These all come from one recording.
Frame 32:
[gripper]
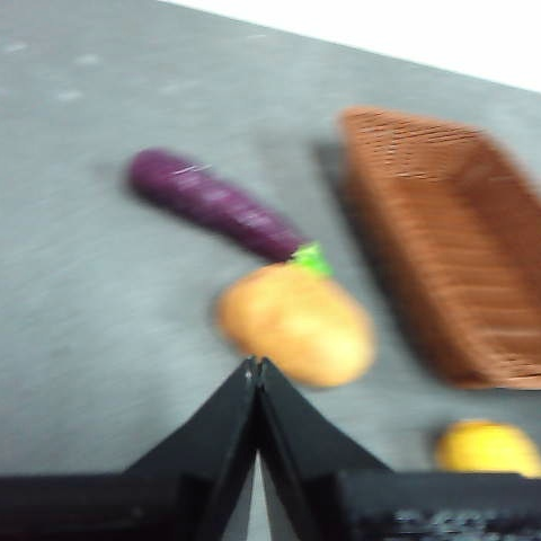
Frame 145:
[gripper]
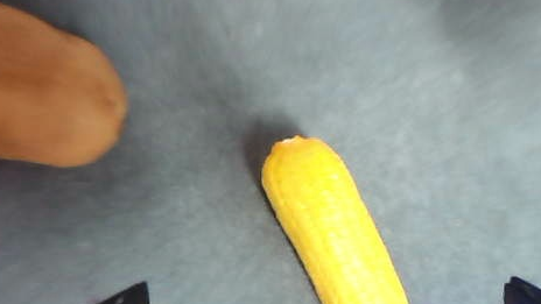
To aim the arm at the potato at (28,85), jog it 11 cm left and 4 cm up.
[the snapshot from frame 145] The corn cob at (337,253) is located 12 cm from the end effector's fingertips.
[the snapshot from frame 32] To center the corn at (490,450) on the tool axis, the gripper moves 13 cm right and 12 cm down.
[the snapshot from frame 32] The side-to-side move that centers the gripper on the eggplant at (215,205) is 3 cm left.
